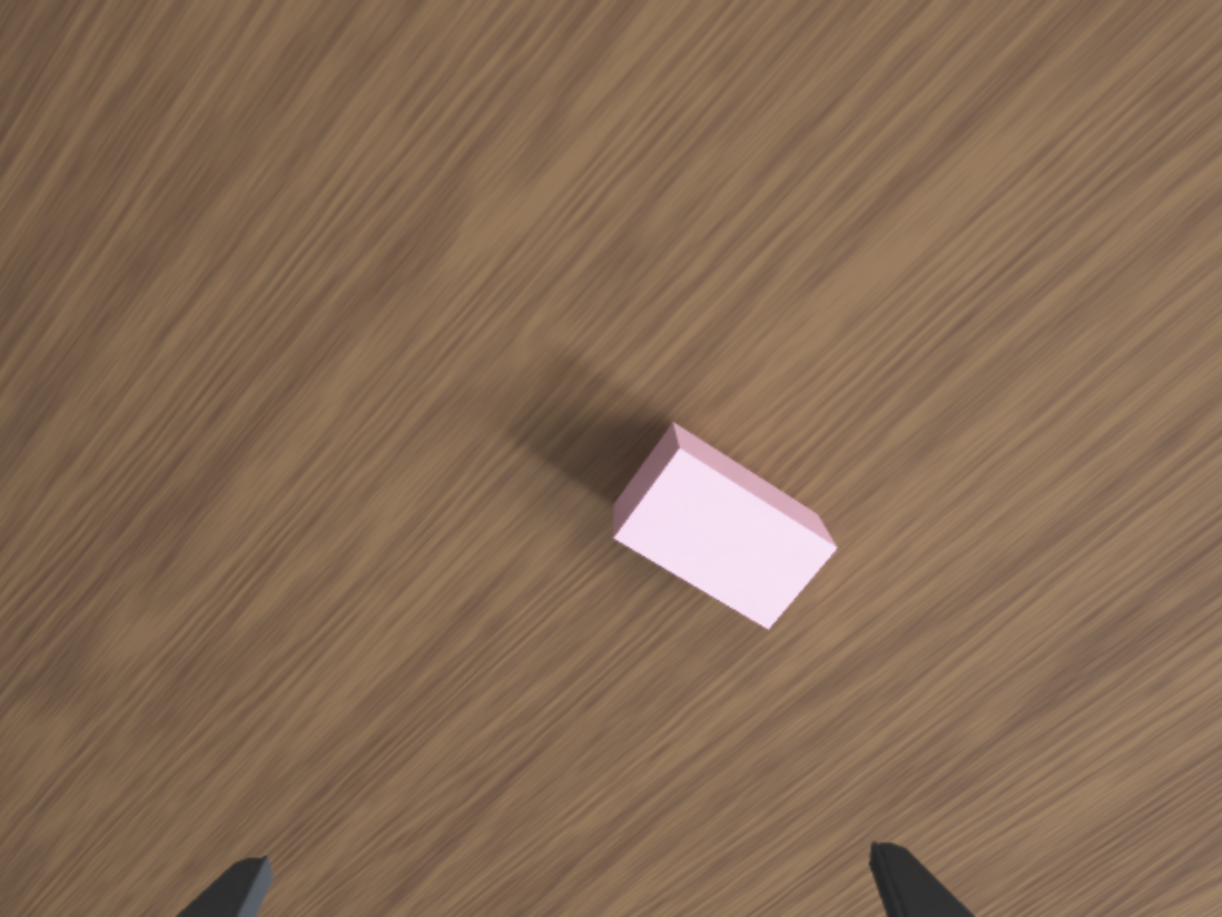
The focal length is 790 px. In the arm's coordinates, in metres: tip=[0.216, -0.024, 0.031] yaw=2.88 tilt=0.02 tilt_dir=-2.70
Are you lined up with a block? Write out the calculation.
Block: at (720, 528)
Going straight down, the gripper lands at: (585, 536)
Offset right in the image ≈ 0.031 m
Offset up in the image ≈ 0.010 m
Image right, in the arm's axes = (cos(yaw), sin(yaw)) = (cos(2.88), sin(2.88)) = (-0.966, 0.259)
Image up, in the arm's axes = (-sin(yaw), cos(yaw)) = (-0.259, -0.966)
Move = offset right · image right + offset up · image up = 0.031 · (-0.966, 0.259) + 0.010 · (-0.259, -0.966) = (-0.033, -0.002) m
New position = tip + move = (0.216, -0.024) + (-0.033, -0.002) = (0.183, -0.026) m
Distance to move = √((-0.033)² + (-0.002)²) = 0.033 m
Lined up (within 0.02 m)? 0.033 ≥ 0.02, so no
